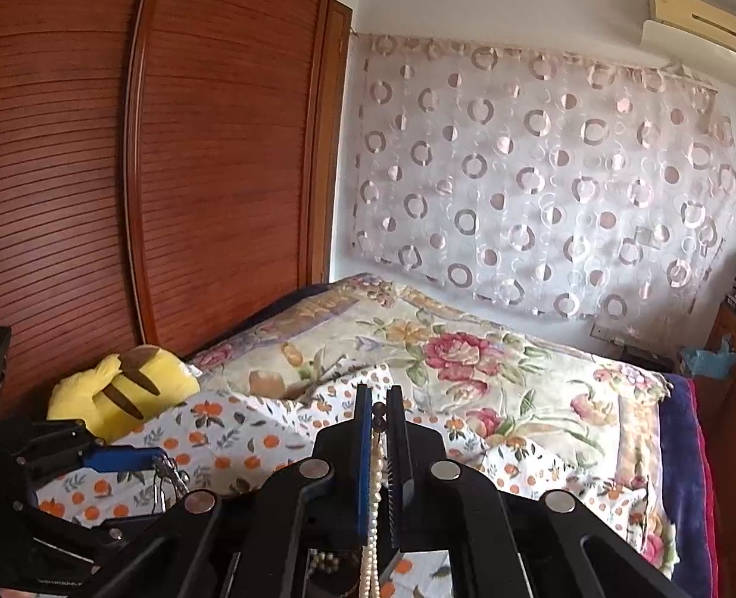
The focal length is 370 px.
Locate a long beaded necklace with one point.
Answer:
(372, 548)

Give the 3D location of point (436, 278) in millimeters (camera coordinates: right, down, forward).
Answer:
(417, -126, 2222)

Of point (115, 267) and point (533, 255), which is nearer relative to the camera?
point (115, 267)

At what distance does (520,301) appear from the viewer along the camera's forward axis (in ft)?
6.542

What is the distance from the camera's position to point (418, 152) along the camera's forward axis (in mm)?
2028

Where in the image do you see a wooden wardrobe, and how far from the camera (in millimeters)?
(83, 173), 635 millimeters

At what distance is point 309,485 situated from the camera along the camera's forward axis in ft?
0.238

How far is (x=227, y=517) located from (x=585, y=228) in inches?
80.45

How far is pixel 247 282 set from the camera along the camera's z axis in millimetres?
1216

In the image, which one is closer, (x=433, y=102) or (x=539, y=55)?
(x=539, y=55)

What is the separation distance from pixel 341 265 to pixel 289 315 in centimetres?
138.4

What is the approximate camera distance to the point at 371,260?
2.414 m

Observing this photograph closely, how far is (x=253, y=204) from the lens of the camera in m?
1.141

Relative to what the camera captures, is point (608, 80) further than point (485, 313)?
No

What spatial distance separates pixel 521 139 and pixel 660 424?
5.034 ft

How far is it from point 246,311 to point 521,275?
1481mm

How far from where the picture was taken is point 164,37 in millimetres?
640

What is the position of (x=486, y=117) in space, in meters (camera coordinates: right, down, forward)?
(0.643, -0.997, 1.762)

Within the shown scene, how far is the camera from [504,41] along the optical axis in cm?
157.7
